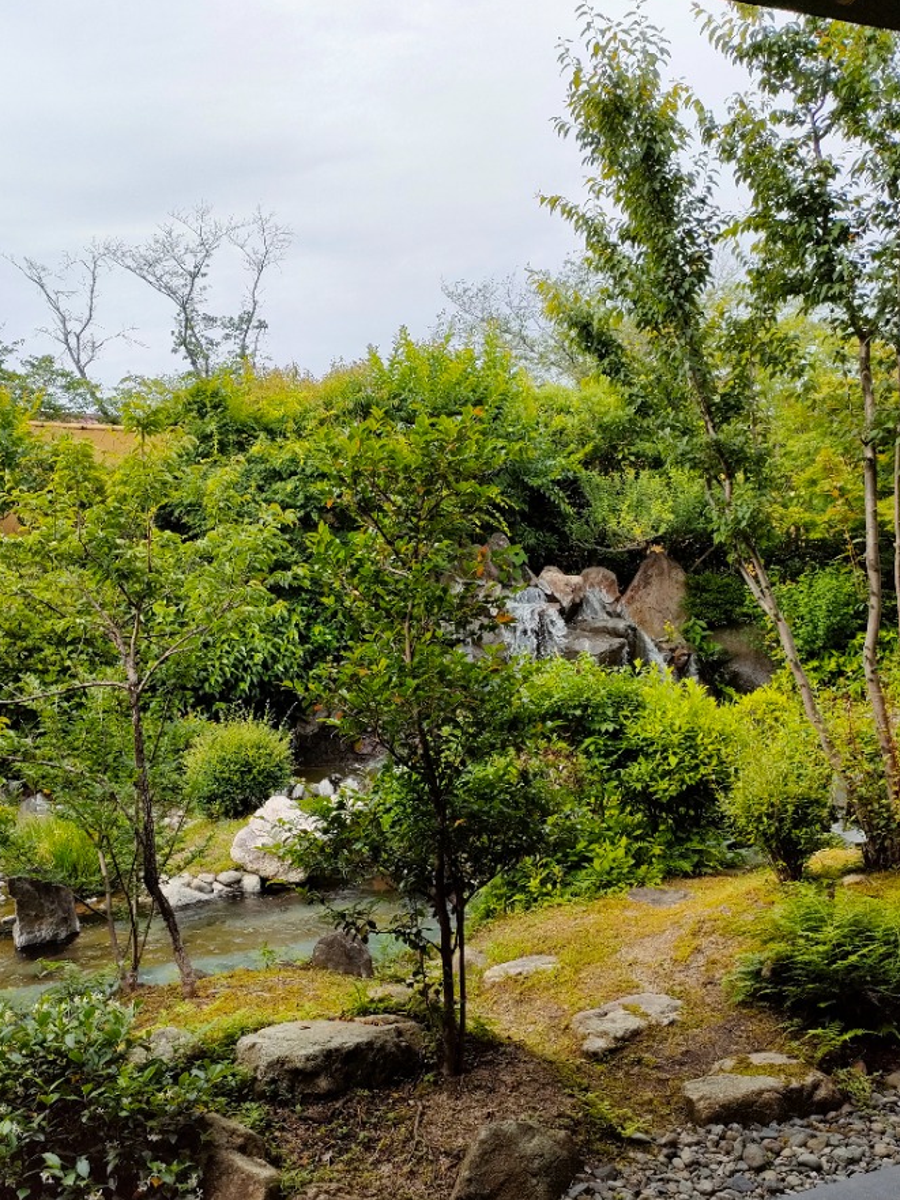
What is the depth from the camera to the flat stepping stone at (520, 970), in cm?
453.1
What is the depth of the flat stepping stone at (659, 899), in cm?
548.0
